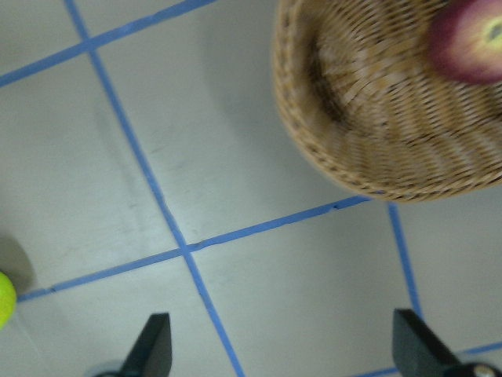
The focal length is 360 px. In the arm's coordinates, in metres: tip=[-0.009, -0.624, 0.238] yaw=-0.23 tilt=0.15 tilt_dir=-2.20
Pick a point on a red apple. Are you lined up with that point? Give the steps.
Red apple: at (466, 27)
Where the gripper would land: (277, 186)
Gap right in the picture ≈ 0.142 m
Gap up in the picture ≈ 0.140 m
Picture right, in the arm's axes = (cos(yaw), sin(yaw)) = (cos(-0.23), sin(-0.23)) = (0.974, -0.228)
Picture up, in the arm's axes = (-sin(yaw), cos(yaw)) = (0.228, 0.974)
Move = gap right × picture right + gap up × picture up = 0.142 × (0.974, -0.228) + 0.140 × (0.228, 0.974) = (0.170, 0.104) m
Target = tip + move = (-0.009, -0.624) + (0.170, 0.104) = (0.161, -0.520) m
Length of the move = √(0.170² + 0.104²) = 0.199 m
Lined up (within 0.02 m)? 0.199 ≥ 0.02, so no
